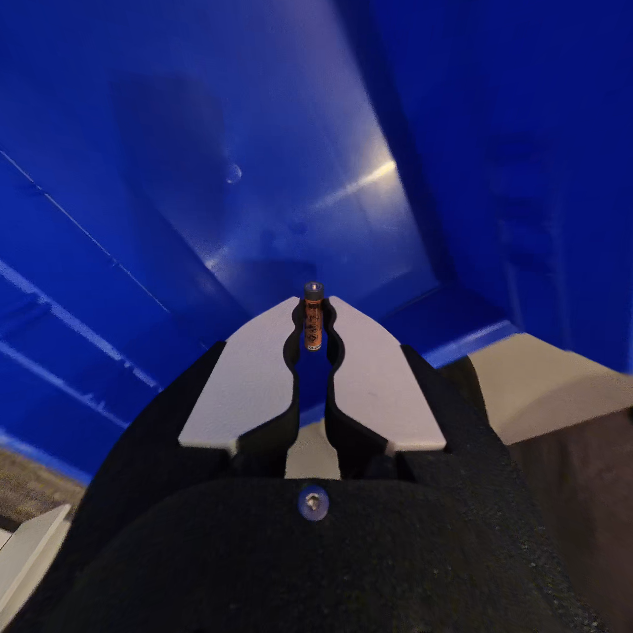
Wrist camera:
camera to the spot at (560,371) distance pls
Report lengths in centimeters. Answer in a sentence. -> In this image, the depth of the spot at (560,371) is roughly 24.2cm.
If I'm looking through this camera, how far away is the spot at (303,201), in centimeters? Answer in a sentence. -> The distance between the lens and the spot at (303,201) is 15.5cm.
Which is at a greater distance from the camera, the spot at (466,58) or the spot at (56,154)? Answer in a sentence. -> Depth comparison of the spot at (466,58) and the spot at (56,154): the farther is the spot at (56,154).
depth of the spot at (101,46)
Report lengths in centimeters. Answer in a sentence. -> From where the picture was taken, the spot at (101,46) is about 11.7cm away.
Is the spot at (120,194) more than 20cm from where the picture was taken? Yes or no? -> no
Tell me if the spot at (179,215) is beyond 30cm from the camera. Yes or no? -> no
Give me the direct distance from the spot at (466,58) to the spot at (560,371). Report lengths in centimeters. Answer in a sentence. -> A string stretched from the spot at (466,58) to the spot at (560,371) would measure 26.8cm.
